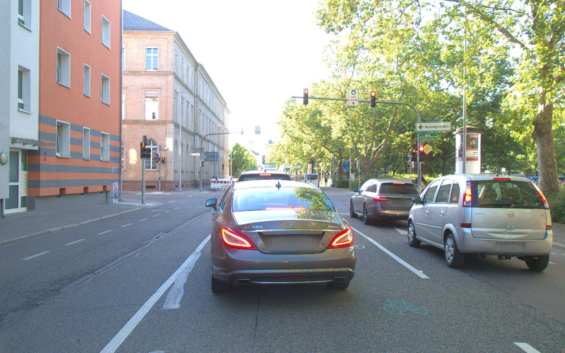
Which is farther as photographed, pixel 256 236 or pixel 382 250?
pixel 382 250

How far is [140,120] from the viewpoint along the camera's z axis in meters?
44.0

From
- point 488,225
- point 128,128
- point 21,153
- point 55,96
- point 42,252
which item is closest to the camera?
point 488,225

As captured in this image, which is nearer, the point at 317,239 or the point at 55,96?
the point at 317,239

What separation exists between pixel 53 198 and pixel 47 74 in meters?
4.56

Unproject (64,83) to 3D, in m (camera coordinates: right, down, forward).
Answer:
(-9.04, -3.66, 20.38)

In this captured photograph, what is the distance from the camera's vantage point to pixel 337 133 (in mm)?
52931

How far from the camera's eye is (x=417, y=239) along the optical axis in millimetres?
10963

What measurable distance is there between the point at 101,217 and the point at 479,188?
1365cm

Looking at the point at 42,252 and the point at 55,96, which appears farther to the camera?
the point at 55,96

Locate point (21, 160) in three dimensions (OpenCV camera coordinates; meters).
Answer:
(-9.20, -0.53, 17.39)

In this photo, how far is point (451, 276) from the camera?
304 inches

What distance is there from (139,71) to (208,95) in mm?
22649

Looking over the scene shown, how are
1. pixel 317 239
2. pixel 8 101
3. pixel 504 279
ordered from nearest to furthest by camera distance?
1. pixel 317 239
2. pixel 504 279
3. pixel 8 101

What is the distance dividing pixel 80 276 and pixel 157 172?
122 feet

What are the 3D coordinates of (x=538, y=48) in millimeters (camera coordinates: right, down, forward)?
(6684, -3174, 12845)

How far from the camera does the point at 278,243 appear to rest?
5.69 meters

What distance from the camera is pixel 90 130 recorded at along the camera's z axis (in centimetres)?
2273

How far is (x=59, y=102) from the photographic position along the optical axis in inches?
763

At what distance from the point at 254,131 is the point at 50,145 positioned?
101 ft

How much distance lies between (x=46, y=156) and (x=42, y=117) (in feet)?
4.64

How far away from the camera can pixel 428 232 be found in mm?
10270

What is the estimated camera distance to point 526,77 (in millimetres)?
15867
